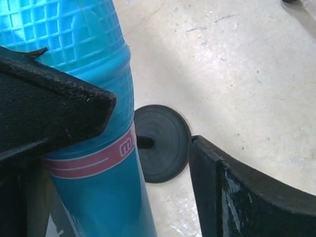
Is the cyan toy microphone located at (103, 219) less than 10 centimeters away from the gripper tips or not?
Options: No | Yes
Yes
